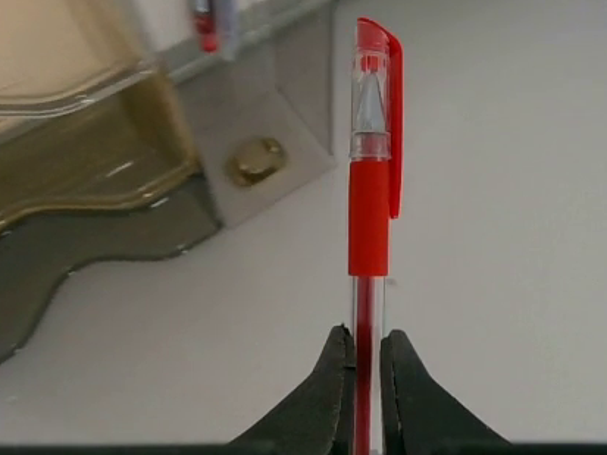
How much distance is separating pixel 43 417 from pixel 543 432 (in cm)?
27.5

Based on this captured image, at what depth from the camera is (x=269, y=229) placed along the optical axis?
1.174 feet

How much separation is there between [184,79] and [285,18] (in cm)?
6.4

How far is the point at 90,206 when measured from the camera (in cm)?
27.1

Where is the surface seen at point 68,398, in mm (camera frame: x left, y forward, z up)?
(127, 328, -93)

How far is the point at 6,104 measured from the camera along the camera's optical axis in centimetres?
20.8

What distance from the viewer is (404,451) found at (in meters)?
0.069

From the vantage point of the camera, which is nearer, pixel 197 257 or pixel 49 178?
pixel 49 178

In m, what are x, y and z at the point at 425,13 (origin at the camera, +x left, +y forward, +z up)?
(-0.087, 0.411, 0.153)

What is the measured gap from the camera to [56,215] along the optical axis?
277 millimetres

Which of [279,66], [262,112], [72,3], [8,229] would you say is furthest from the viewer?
[262,112]

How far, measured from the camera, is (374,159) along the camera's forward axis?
138 mm

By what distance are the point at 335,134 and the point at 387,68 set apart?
23.3cm

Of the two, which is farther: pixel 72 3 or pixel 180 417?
pixel 180 417

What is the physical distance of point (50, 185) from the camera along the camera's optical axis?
0.276 meters

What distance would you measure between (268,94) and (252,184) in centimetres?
5.7

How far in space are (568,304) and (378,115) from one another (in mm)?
253

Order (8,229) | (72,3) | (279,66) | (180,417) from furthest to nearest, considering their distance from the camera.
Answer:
(279,66) > (180,417) > (8,229) > (72,3)

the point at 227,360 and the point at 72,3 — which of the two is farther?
the point at 227,360

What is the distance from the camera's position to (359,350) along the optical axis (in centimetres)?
12.5

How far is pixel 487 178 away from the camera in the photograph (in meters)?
0.366

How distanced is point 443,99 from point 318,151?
0.314ft

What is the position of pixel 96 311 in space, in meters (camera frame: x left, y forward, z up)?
(0.117, 0.343, -0.048)
